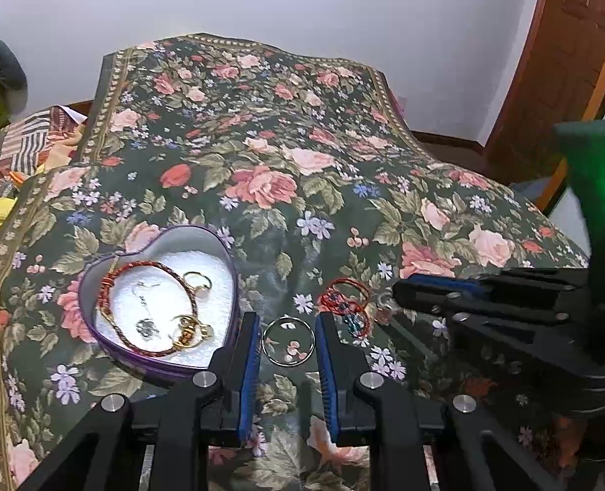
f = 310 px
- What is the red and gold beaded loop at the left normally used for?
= It is normally worn around the wrist as jewelry.
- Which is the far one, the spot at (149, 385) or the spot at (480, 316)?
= spot at (149, 385)
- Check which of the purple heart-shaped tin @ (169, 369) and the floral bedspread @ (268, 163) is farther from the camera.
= floral bedspread
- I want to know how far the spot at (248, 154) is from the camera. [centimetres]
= 28.6
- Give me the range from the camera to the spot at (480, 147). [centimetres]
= 201.1
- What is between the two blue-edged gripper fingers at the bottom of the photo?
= A thin, round metal ring or hoop is between the two fingers.
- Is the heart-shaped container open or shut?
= Open
